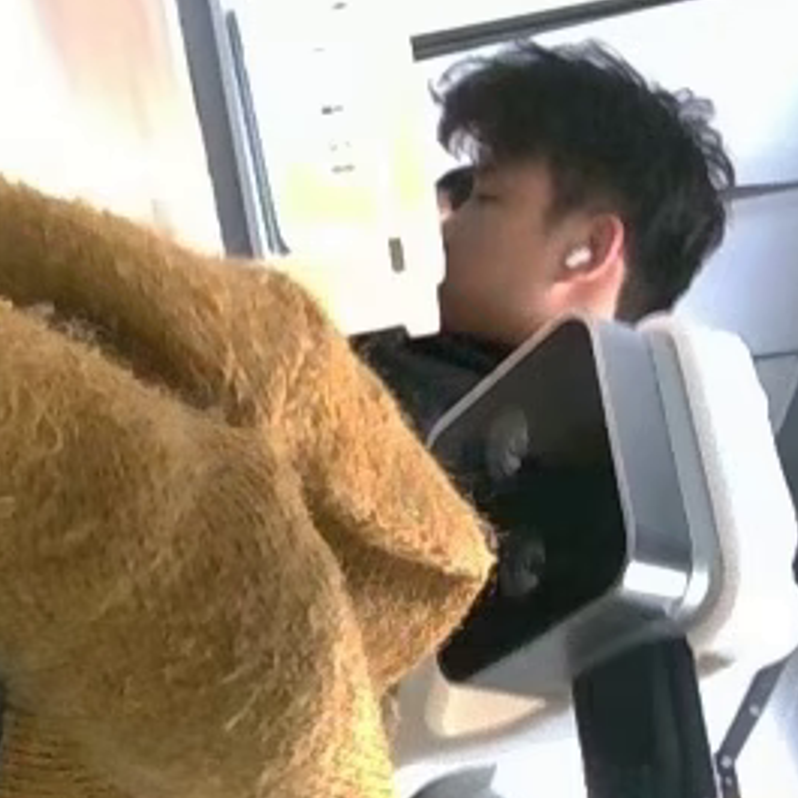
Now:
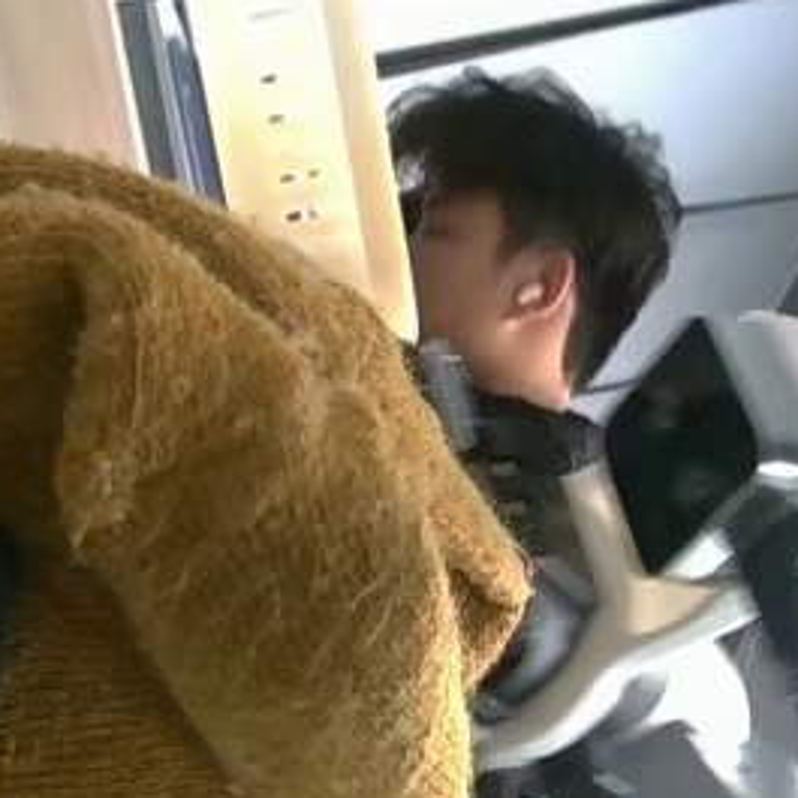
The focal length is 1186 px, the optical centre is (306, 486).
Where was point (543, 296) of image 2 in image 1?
[592, 259]
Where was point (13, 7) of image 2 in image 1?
out of view
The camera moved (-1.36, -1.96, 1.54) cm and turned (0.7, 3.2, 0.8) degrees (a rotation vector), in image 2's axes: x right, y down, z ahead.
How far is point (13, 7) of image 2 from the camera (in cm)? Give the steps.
Same point in image 1: out of view, so can't triangulate
Depth ≈ 35.4 cm
